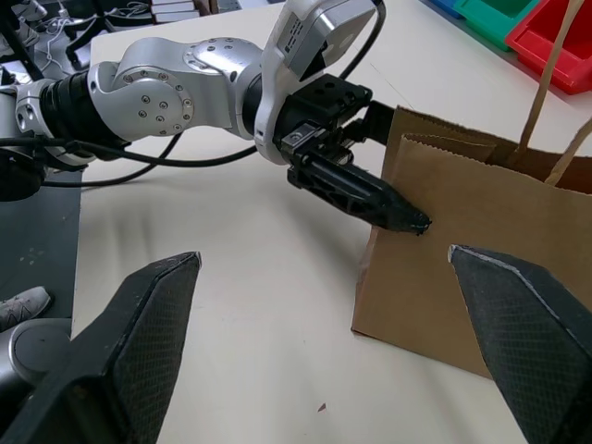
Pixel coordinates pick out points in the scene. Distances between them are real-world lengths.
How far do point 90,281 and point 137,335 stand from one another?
0.999ft

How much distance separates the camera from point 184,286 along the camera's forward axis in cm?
9.0

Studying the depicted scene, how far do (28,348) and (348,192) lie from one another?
388 mm

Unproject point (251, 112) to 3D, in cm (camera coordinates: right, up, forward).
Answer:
(-2.7, 7.5, 25.1)

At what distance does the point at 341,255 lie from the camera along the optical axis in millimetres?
328

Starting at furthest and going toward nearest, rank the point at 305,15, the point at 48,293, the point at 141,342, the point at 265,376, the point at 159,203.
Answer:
the point at 48,293 > the point at 159,203 > the point at 265,376 > the point at 305,15 > the point at 141,342

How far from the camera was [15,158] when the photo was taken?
10.73 inches

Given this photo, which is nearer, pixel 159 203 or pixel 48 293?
pixel 159 203

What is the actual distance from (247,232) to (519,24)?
1.585ft

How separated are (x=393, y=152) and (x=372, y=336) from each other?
143 millimetres

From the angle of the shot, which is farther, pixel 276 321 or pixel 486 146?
pixel 276 321

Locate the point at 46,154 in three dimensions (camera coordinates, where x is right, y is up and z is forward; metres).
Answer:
(-0.194, 0.053, 0.287)

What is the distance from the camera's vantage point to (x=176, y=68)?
24.8 centimetres

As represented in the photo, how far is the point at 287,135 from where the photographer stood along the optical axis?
0.227m

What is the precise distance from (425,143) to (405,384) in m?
0.173

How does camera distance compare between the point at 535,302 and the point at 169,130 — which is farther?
the point at 169,130

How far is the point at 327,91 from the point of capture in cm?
23.0

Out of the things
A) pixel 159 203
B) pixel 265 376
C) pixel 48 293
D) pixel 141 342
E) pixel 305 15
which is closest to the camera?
pixel 141 342

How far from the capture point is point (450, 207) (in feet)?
0.607

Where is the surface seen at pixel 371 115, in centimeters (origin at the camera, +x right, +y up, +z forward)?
(5.5, 7.3, 24.8)

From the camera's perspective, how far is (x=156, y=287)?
74 mm

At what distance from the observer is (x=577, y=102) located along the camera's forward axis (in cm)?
45.9

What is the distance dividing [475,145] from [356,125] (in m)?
0.088
